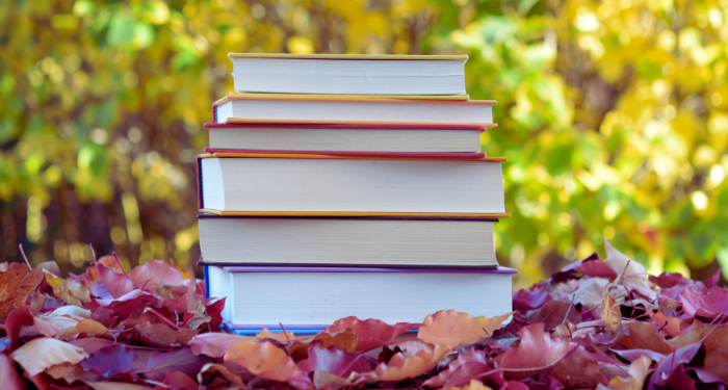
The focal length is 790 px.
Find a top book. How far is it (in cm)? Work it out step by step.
Position in the image: (348, 74)
Opposite edges: (234, 72), (463, 74)
Apparent size = sqrt((463 - 234)**2 + (74 - 72)**2) = 229 px
Physical size ~ 18.3 cm
Distance = focal length * physical size / apparent size = 790 * 18.3 / 229 = 63.1 cm
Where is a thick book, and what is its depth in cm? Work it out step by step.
Position in the image: (351, 184)
Opposite edges: (198, 181), (500, 187)
Apparent size = sqrt((500 - 198)**2 + (187 - 181)**2) = 302 px
Physical size ~ 23.4 cm
Distance = focal length * physical size / apparent size = 790 * 23.4 / 302 = 61.2 cm
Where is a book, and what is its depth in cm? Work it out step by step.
Position in the image: (353, 293)
Opposite edges: (209, 295), (509, 291)
Apparent size = sqrt((509 - 209)**2 + (295 - 291)**2) = 300 px
Physical size ~ 23.0 cm
Distance = focal length * physical size / apparent size = 790 * 23.0 / 300 = 60.6 cm
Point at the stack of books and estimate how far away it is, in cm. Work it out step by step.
Position in the image: (351, 195)
Opposite edges: (198, 185), (503, 201)
Apparent size = sqrt((503 - 198)**2 + (201 - 185)**2) = 305 px
Physical size ~ 23.6 cm
Distance = focal length * physical size / apparent size = 790 * 23.6 / 305 = 61.1 cm
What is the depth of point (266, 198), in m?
0.604
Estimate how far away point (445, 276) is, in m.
0.607
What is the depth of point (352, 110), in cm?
61.9
